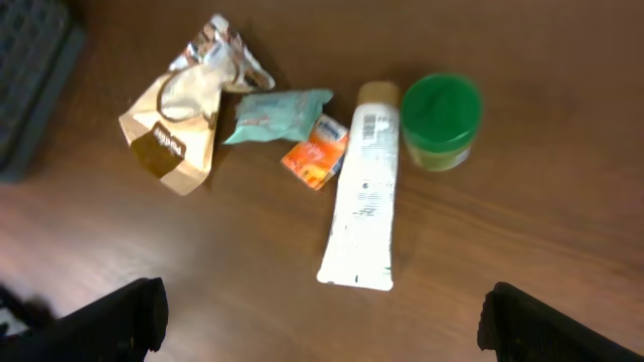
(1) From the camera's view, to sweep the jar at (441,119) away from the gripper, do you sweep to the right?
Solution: Yes.
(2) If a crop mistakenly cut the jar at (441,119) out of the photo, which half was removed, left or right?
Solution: Right.
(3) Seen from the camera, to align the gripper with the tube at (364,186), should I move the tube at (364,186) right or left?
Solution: Left.
